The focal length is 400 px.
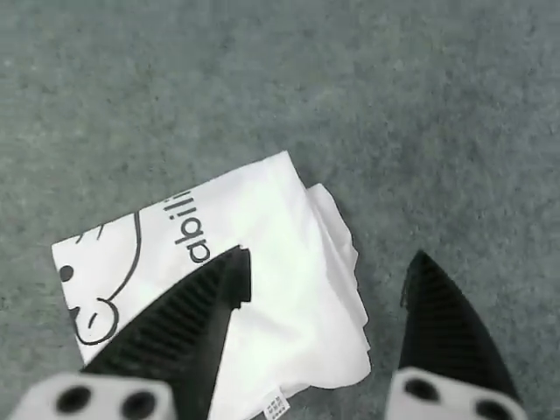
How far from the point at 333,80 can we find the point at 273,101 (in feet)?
0.147

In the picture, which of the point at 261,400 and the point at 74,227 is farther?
the point at 74,227

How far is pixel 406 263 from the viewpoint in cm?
26.2

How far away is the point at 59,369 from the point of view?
24.7cm

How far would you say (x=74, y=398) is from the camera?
73mm

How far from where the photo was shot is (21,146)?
26.6cm

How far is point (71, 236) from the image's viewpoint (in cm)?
25.9

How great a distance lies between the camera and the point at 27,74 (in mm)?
272

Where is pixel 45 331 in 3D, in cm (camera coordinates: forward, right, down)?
(25.0, -14.4, 7.9)

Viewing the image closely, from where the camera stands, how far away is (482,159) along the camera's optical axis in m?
0.271

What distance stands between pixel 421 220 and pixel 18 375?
274 mm

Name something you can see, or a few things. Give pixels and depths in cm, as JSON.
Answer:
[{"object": "white shirt", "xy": [263, 290], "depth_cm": 22.8}]

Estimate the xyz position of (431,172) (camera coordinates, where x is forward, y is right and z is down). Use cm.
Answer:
(27.0, 10.6, -2.2)

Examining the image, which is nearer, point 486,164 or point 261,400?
point 261,400

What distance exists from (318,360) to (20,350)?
7.32 inches

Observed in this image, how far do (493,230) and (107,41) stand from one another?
291 millimetres

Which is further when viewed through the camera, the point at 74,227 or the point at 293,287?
the point at 74,227

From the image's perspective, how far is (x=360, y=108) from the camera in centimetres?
27.5
